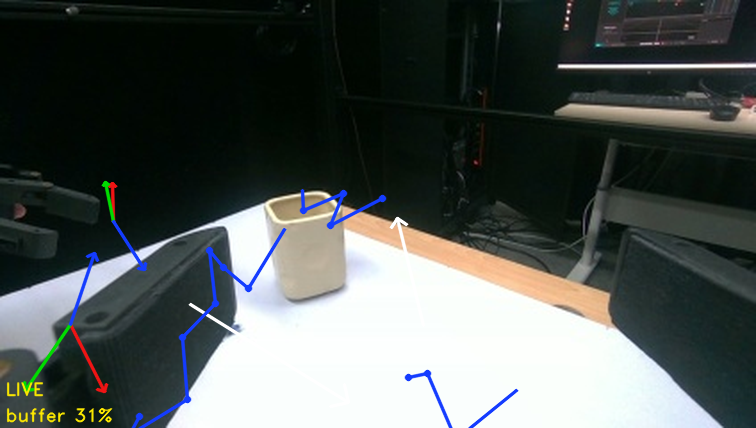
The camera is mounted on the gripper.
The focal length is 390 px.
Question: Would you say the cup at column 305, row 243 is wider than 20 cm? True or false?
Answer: False

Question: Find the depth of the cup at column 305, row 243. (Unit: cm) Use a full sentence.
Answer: The distance from the camera to the cup at column 305, row 243 comes out to 43.4 cm.

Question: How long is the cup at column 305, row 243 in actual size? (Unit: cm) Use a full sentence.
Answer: The object referred to as the cup at column 305, row 243 is roughly 13.1 cm long.

